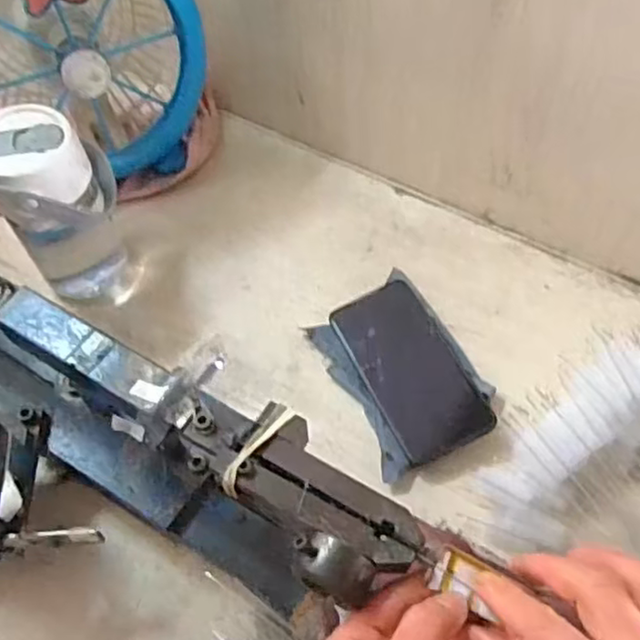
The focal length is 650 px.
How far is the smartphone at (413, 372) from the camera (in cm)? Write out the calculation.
Opposite edges: (369, 292), (461, 447)
True span across the view ≈ 15.2 cm
Span in pixels = sqrt((461 - 369)^2 + (447 - 292)^2) = 180 px
Distance = focal length * true span / span in pixels = 650 * 15.2 / 180 = 54.9 cm
